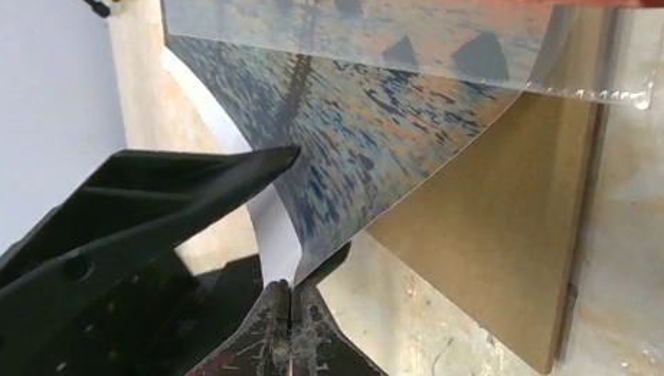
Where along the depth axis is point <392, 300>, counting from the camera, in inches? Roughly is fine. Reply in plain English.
From the lens, point <392, 300> is about 9 inches away.

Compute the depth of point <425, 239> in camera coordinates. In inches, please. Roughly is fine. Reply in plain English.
Relative to the camera, point <425, 239> sits at a depth of 8 inches.

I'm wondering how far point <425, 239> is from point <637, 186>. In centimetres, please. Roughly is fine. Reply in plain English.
Measured in 3D, the distance from point <637, 186> to point <425, 239> is 8 centimetres.

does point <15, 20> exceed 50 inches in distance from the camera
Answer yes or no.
No.

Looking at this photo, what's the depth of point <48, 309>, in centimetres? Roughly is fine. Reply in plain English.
The distance between the lens and point <48, 309> is 18 centimetres.

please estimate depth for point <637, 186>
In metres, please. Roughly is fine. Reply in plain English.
Point <637, 186> has a depth from the camera of 0.13 metres.

